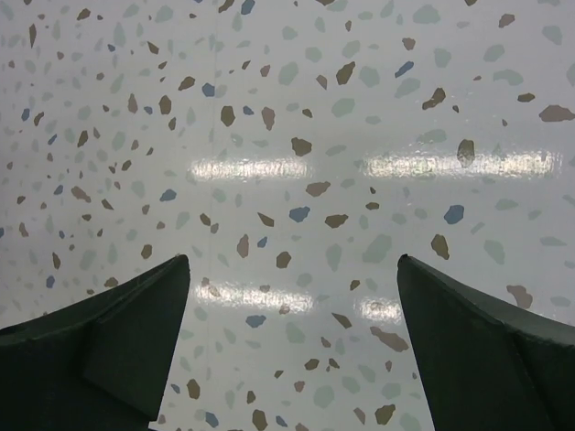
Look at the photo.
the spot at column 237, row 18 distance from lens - 0.327 meters
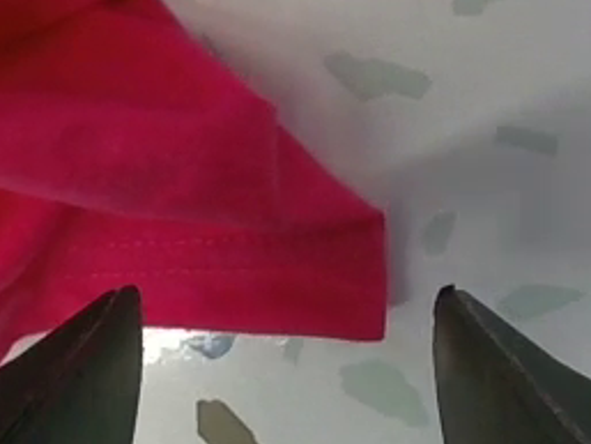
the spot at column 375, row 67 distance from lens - 0.159 meters
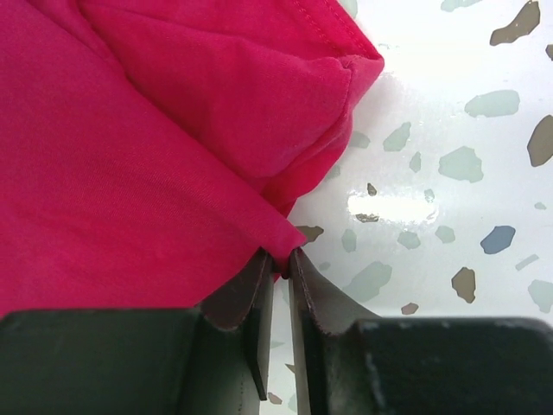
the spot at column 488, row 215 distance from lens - 0.151 meters
